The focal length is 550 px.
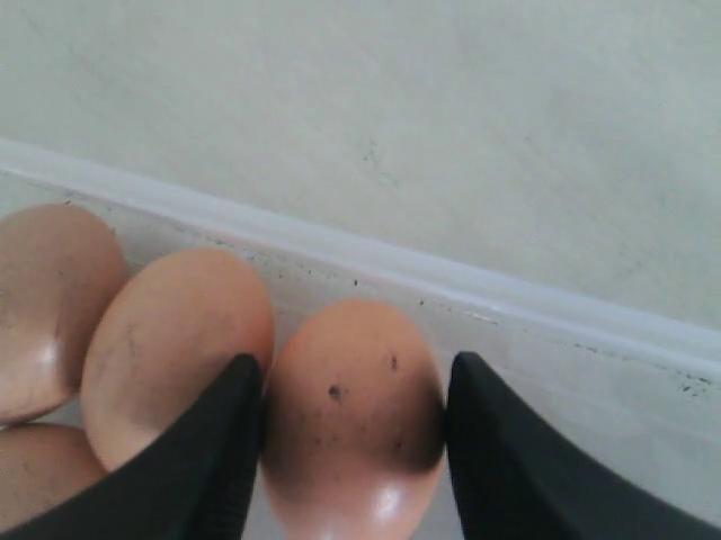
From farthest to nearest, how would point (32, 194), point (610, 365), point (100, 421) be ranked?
point (32, 194)
point (610, 365)
point (100, 421)

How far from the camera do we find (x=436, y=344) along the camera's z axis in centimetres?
15.3

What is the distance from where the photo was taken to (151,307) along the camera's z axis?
4.78 inches

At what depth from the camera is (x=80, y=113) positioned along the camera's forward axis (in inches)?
7.04

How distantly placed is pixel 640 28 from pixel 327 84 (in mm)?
91

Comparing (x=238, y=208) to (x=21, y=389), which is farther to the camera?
(x=238, y=208)

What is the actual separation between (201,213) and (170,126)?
1.16 inches

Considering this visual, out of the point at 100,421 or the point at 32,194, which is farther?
the point at 32,194

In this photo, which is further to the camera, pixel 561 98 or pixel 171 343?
pixel 561 98

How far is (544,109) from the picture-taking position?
15.9 cm

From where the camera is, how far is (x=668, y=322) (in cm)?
14.8

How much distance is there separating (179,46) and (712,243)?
0.17 metres

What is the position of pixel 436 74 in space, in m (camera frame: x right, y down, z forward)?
(0.023, -0.051, 0.164)

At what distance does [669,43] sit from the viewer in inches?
6.18

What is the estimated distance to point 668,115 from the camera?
155mm

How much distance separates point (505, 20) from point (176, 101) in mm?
103

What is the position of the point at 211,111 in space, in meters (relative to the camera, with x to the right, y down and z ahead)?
(-0.046, -0.042, 0.173)

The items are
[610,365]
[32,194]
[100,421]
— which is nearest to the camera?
[100,421]

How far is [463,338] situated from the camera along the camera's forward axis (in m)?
0.15

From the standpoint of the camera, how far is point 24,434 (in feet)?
0.43

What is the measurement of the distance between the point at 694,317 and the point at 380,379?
9.4cm

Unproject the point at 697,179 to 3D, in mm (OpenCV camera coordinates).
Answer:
(92, -18, 152)

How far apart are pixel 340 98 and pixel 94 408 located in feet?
0.35
